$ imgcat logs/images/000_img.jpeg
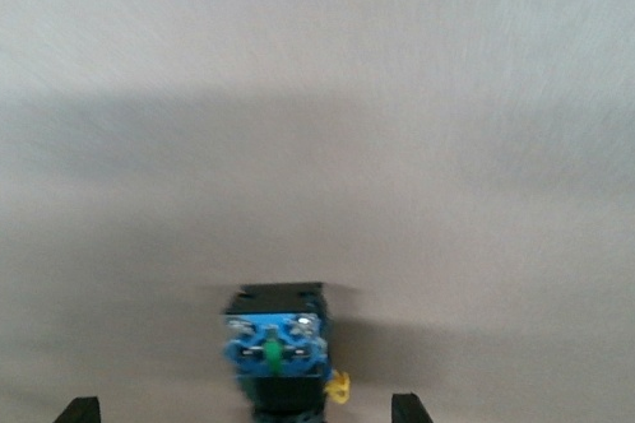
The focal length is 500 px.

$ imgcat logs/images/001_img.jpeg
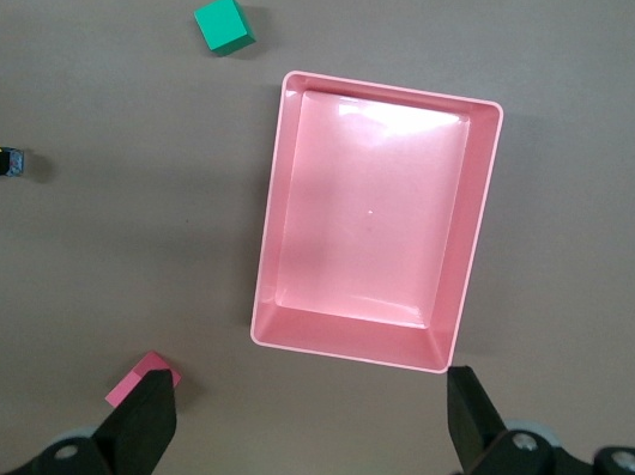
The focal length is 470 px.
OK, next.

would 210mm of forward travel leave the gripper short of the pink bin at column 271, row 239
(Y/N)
Y
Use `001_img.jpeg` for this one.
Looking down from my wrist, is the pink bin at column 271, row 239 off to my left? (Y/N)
Y
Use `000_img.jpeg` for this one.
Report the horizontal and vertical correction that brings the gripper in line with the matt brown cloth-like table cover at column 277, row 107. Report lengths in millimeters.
right: 10mm / up: 99mm
